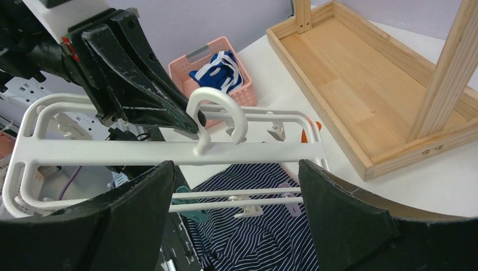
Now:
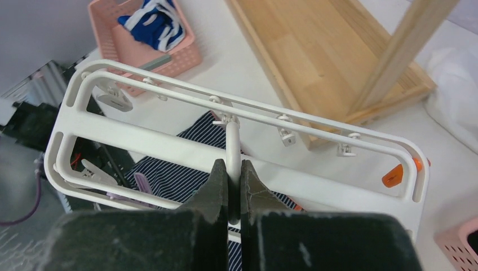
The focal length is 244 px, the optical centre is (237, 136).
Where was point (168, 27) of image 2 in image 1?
[229, 78]
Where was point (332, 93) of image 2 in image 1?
[386, 127]
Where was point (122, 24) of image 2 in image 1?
[192, 76]
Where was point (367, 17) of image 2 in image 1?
[417, 57]
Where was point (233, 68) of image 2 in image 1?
[285, 108]
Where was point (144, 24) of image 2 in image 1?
[210, 75]
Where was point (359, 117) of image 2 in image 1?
[418, 144]
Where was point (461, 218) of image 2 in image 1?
out of view
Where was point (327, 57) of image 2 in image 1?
[378, 96]
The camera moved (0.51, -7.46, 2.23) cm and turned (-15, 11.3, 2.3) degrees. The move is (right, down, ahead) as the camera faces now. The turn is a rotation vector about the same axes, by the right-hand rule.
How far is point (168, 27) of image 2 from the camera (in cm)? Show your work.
Same point in image 1: (229, 78)
Lens distortion: small
Corrected for the turn = (229, 78) rotated by (15, -11.3, -2.3) degrees = (172, 3)
Disparity in y = 3 - 27 = -24 px
Pixels from centre = 3 - 136 = -133 px
Depth = (focal length × move down - pixels from centre × move ahead) / disparity = (244 × (-7.46) - (-133) × 2.23) / (-24) = (-1820.24 - (-296.59)) / (-24) = -1523.65 / (-24) = 63.5 cm
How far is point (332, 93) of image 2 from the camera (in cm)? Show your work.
Same point in image 1: (386, 127)
Lens distortion: small
Corrected for the turn = (386, 127) rotated by (15, -11.3, -2.3) degrees = (330, 60)
Disparity in y = 60 - 93 = -33 px
Pixels from centre = 60 - 136 = -76 px
Depth = (focal length × move down - pixels from centre × move ahead) / disparity = (244 × (-7.46) - (-76) × 2.23) / (-33) = (-1820.24 - (-169.48)) / (-33) = -1650.76 / (-33) = 50.0 cm
